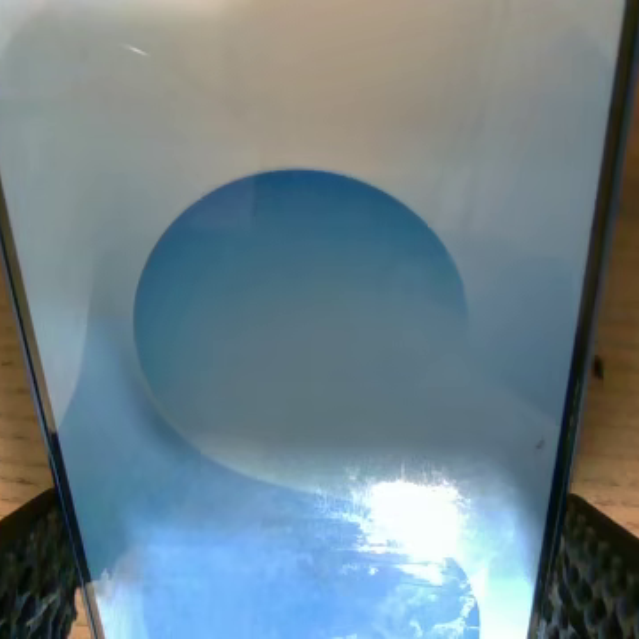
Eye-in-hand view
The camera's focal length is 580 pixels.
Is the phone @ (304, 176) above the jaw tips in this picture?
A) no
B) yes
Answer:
B
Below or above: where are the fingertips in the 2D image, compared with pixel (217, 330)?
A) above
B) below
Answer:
B
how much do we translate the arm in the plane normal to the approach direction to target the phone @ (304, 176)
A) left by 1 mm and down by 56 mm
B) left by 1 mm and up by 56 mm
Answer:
B
